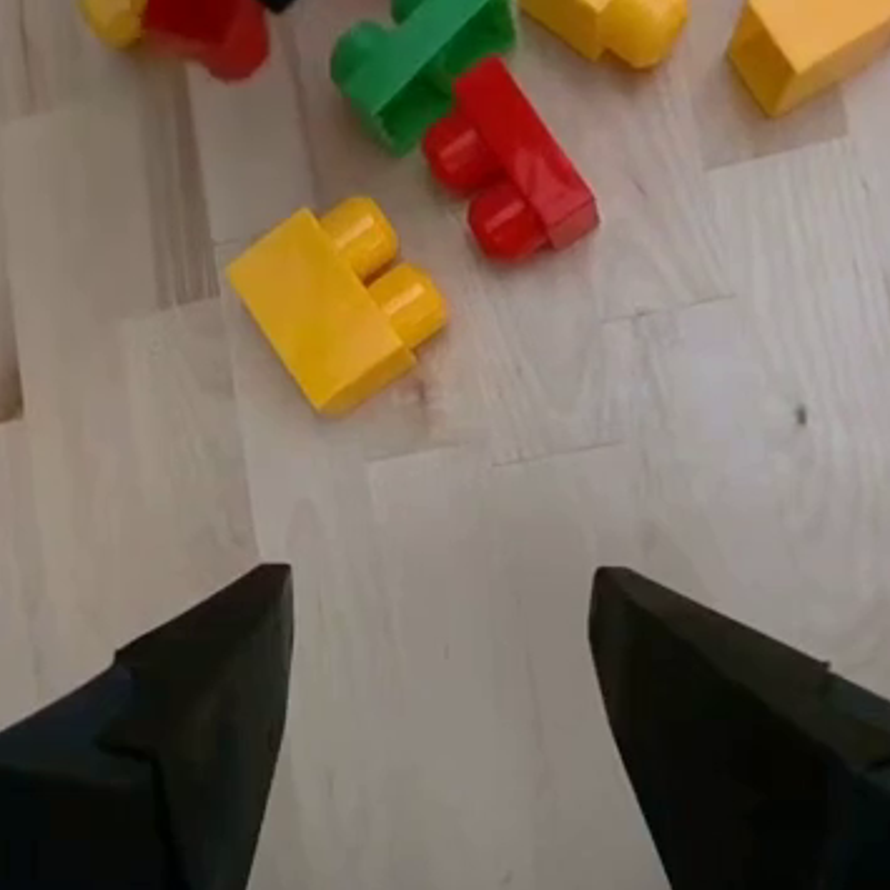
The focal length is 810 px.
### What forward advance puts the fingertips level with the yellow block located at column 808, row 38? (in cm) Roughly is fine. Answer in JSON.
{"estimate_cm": 19}

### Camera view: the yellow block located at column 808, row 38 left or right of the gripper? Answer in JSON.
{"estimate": "right"}

